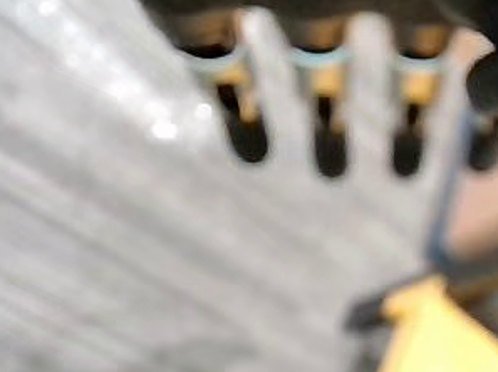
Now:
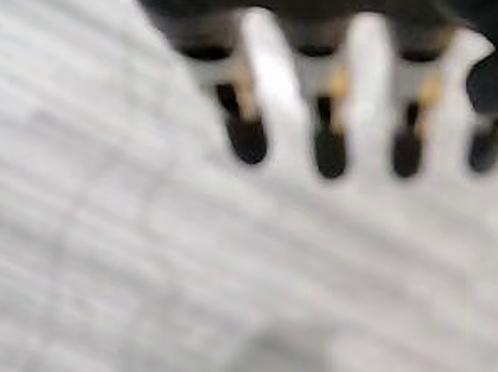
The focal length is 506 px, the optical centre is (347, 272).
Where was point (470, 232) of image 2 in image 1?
[304, 258]
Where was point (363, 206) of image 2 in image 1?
[185, 215]
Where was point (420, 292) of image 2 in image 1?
[238, 316]
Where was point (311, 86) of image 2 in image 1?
on the gripper
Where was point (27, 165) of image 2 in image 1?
out of view
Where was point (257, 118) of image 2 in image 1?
on the gripper
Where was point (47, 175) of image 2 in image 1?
out of view
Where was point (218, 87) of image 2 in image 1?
on the gripper
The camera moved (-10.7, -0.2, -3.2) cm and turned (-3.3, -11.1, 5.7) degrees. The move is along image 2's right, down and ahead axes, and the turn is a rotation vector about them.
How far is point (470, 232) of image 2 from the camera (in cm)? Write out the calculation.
Same point in image 1: (304, 258)
Lens distortion: small
With the camera's turn undone = (304, 258) rotated by (3.3, 11.1, -5.7) degrees = (400, 228)
Parallax in x = 400 - 470 = -70 px
Pixels from centre = 400 - 347 = 53 px
Depth = (focal length * move right - pixels from centre * move ahead) / parallax = (506 * (-10.7) - 53 * (-3.2)) / (-70) = (-5414.2 - (-169.6)) / (-70) = -5244.6 / (-70) = 74.9 cm
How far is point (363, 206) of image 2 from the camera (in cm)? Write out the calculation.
Same point in image 1: (185, 215)
Lens distortion: small
With the camera's turn undone = (185, 215) rotated by (3.3, 11.1, -5.7) degrees = (281, 199)
Parallax in x = 281 - 363 = -82 px
Pixels from centre = 281 - 347 = -66 px
Depth = (focal length * move right - pixels from centre * move ahead) / parallax = (506 * (-10.7) - (-66) * (-3.2)) / (-82) = (-5414.2 - 211.2) / (-82) = -5625.4 / (-82) = 68.6 cm
